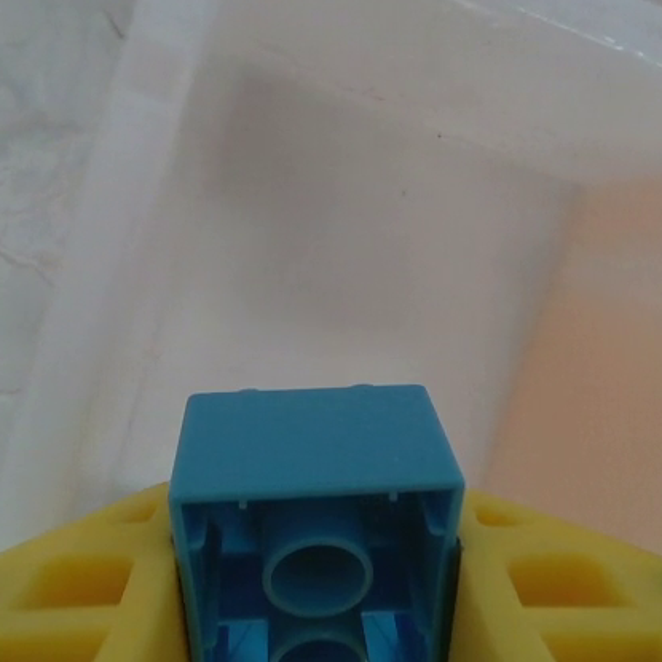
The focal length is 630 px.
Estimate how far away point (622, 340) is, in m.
0.138
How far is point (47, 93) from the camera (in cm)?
15.6
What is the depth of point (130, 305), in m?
0.162
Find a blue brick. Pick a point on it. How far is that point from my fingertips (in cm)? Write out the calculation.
Where the fingertips would meet: pixel (318, 523), depth ≈ 9.3 cm
Blue brick: pixel (316, 498), depth ≈ 7.2 cm
Ahead = object depth - fingertip depth = 7.2 - 9.3 = -2.1 cm
Right of the fingertips ≈ 0.0 cm
Down from the fingertips ≈ -1.1 cm
Straight-line distance = √(ahead² + right² + down²) = √((-2.1)² + 0.0² + (-1.1)²) = 2.4 cm
